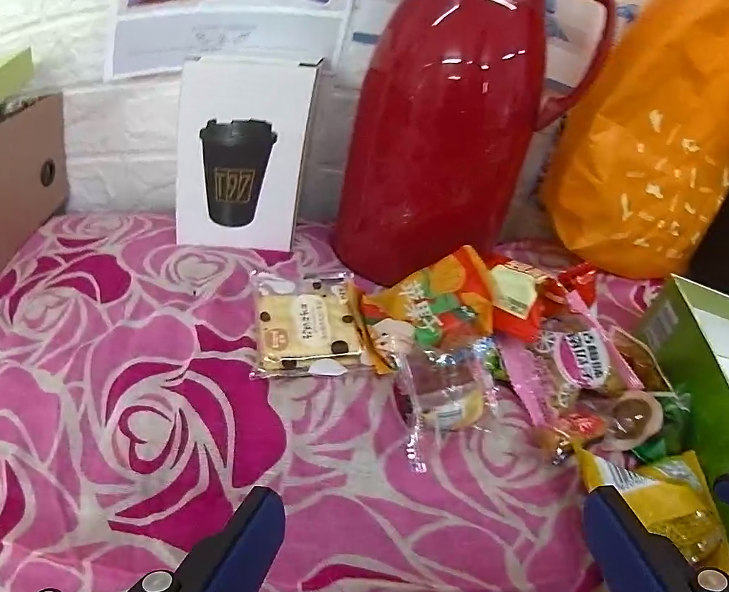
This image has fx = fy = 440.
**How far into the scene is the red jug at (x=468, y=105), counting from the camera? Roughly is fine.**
0.27 m

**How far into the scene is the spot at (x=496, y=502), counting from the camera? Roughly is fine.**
0.19 m

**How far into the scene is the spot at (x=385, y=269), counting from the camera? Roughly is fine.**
0.33 m

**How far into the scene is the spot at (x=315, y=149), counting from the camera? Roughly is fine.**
0.40 m

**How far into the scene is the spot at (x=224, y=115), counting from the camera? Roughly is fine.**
0.28 m

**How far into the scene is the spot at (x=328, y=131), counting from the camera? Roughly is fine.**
0.39 m

